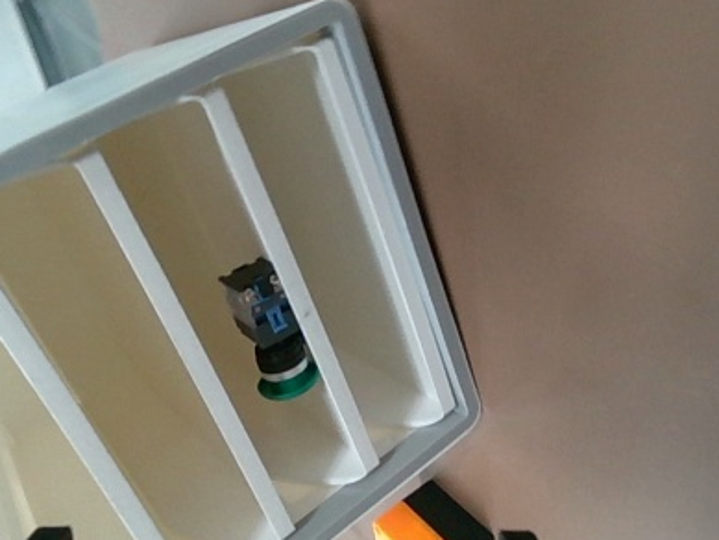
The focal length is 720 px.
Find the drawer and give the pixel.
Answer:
(198, 265)

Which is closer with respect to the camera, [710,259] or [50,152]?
[710,259]

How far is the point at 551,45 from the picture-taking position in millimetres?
291

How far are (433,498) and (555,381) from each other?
0.235 metres

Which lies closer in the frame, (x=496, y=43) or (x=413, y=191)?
(x=496, y=43)

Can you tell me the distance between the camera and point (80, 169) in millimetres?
313

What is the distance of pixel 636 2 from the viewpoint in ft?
0.831

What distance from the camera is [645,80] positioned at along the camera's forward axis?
0.265 metres

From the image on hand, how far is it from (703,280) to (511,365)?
0.154 metres

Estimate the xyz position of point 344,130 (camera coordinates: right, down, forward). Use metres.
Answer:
(-0.008, -0.074, 0.387)

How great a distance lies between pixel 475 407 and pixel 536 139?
208 millimetres

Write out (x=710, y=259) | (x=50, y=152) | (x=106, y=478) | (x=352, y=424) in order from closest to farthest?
(x=710, y=259) → (x=50, y=152) → (x=106, y=478) → (x=352, y=424)

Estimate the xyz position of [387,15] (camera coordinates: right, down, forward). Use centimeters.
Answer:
(1.4, -12.7, 36.3)

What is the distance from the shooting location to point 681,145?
0.266 m

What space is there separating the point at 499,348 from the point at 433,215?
0.088m

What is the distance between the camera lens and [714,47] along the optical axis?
0.785 ft

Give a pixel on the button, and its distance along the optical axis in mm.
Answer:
(278, 348), 406 mm

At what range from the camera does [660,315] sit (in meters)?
0.312

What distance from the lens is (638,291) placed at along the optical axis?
12.39 inches
